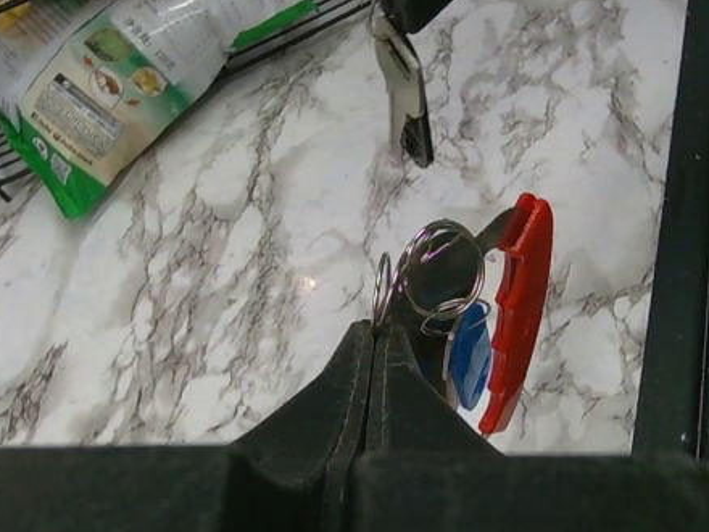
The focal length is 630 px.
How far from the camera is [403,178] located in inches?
19.24

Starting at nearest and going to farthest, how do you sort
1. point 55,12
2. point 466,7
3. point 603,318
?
point 603,318 < point 55,12 < point 466,7

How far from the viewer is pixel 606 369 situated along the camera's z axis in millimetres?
374

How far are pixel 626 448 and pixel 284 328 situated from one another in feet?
0.743

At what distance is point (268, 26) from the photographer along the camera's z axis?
0.530 metres

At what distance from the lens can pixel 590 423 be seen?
1.177 feet

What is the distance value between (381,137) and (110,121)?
20.9 centimetres

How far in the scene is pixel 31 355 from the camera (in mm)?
454

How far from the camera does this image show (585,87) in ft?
1.677

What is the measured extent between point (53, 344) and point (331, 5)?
0.404 meters

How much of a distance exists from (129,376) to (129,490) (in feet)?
1.392

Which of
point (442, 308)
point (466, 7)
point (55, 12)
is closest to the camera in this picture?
point (442, 308)

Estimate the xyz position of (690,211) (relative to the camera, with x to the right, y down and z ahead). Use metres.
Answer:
(0.240, -0.038, 0.430)

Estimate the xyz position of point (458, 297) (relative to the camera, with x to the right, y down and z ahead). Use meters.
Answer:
(0.027, 0.008, 0.160)

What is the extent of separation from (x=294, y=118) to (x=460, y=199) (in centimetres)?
17.0

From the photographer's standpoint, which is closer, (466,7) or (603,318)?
(603,318)

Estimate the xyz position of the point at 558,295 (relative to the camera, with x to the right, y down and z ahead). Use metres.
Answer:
(0.135, 0.020, 0.409)

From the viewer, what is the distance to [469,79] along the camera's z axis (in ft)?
1.767

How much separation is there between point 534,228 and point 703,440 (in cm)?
23.7

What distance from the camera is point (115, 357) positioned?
0.441 meters

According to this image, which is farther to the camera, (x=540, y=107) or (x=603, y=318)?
(x=540, y=107)

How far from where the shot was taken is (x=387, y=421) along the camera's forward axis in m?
0.087

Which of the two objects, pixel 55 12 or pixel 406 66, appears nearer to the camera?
pixel 406 66
